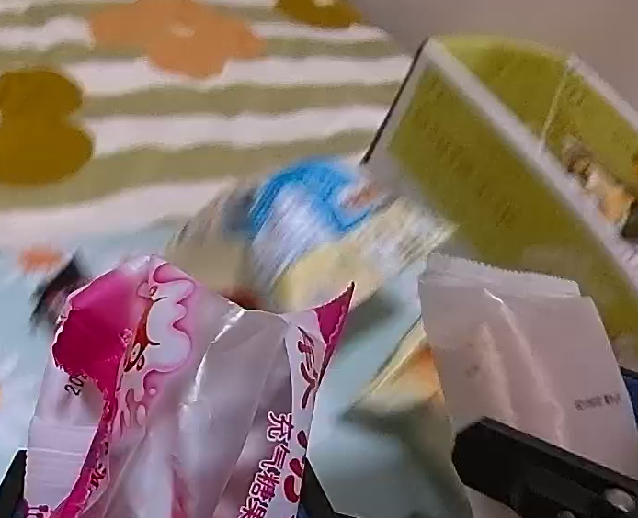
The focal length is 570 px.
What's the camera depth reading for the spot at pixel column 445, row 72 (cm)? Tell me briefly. Roughly 37.0 cm from the viewpoint.
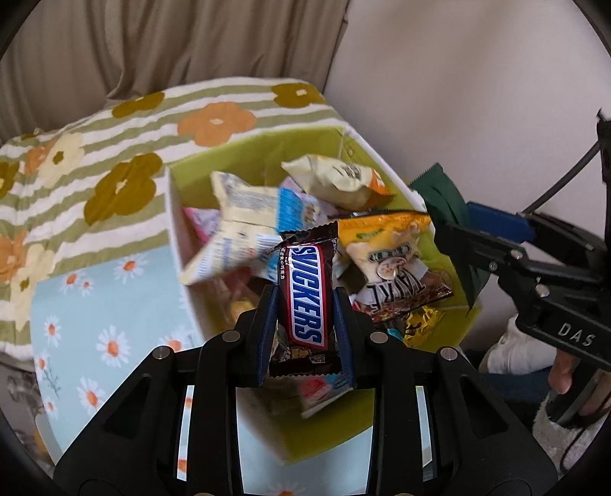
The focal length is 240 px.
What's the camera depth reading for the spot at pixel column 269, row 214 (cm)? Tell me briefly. Roughly 19.5 cm from the viewpoint.
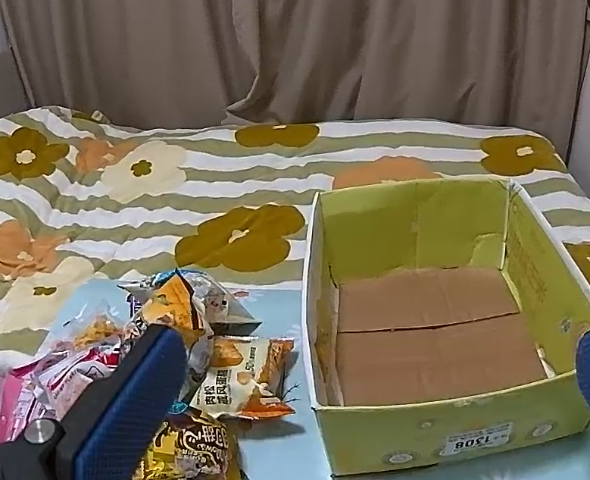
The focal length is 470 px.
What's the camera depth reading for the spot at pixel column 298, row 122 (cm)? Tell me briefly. Roughly 164.2 cm from the viewpoint.
